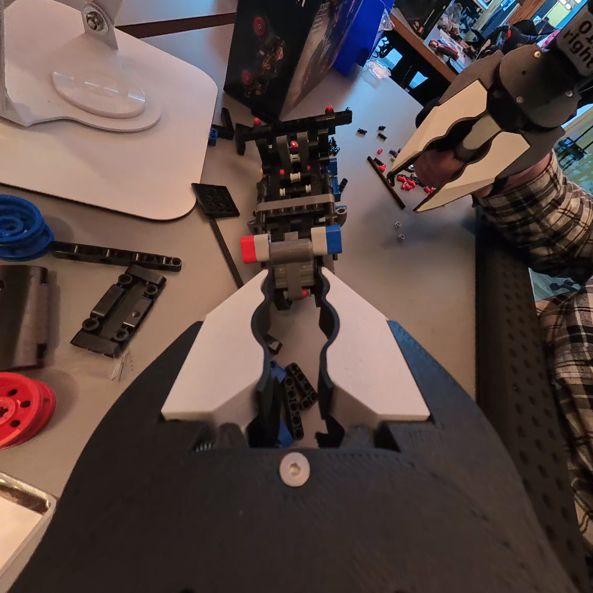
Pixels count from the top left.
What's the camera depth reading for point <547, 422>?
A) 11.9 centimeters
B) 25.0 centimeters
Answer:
B)
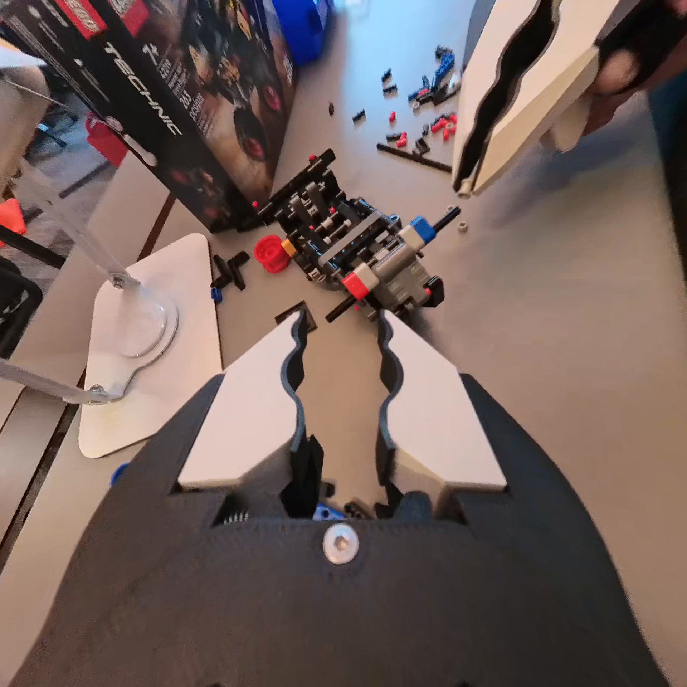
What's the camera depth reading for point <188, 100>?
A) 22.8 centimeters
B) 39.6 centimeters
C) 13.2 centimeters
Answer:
A)
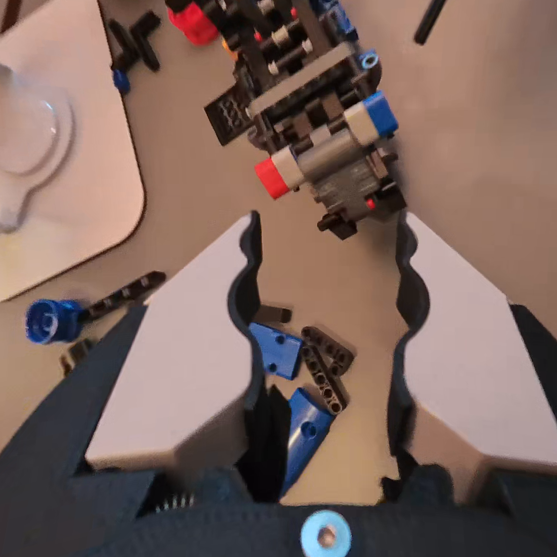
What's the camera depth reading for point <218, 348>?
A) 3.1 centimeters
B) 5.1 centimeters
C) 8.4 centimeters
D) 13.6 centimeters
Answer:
C)
